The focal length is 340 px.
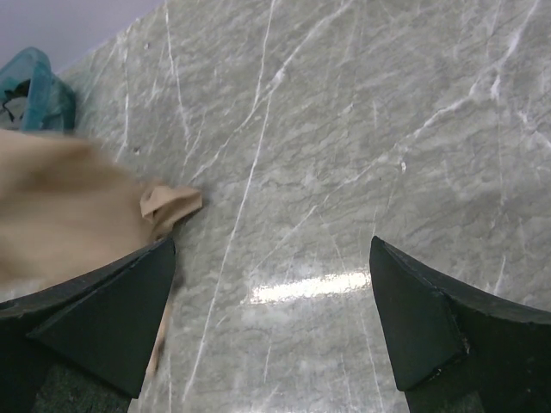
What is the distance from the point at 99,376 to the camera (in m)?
0.089

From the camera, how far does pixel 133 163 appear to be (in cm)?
47.2

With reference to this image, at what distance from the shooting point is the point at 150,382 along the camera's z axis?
345 millimetres

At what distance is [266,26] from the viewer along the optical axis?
1.382ft

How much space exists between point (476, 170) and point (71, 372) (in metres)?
0.272

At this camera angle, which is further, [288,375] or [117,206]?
[117,206]

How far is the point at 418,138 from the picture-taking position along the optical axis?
0.929 ft

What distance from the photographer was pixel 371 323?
258mm

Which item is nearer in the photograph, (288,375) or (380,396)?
(380,396)

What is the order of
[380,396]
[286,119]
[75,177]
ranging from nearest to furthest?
[380,396] < [75,177] < [286,119]

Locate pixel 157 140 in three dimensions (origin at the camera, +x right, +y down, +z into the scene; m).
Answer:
(-0.172, -0.089, 0.462)

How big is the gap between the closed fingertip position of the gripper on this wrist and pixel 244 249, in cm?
19.3

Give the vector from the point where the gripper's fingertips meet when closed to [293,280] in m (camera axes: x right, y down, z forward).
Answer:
(0.014, 0.049, 0.151)

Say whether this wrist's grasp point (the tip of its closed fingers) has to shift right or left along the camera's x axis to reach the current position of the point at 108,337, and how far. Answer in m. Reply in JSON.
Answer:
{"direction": "left", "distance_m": 0.044}

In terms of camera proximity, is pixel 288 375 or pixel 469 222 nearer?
pixel 469 222

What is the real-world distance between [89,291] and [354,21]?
1.202ft

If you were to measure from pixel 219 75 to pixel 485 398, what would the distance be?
442mm

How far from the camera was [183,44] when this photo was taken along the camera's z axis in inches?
19.72

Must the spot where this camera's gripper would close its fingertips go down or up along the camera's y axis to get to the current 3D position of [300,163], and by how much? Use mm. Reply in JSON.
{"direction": "up", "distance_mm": 59}

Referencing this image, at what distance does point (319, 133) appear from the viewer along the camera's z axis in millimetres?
334

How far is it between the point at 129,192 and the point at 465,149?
30.8cm

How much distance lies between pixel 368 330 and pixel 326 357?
0.132 ft

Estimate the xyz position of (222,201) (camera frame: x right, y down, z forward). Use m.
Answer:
(-0.066, -0.004, 0.370)

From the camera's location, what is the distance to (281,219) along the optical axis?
325 mm

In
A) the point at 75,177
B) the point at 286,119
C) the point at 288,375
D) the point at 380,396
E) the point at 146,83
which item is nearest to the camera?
the point at 380,396

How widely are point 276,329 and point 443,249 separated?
153 mm

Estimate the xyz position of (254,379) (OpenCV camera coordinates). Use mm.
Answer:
(-25, 152, 291)
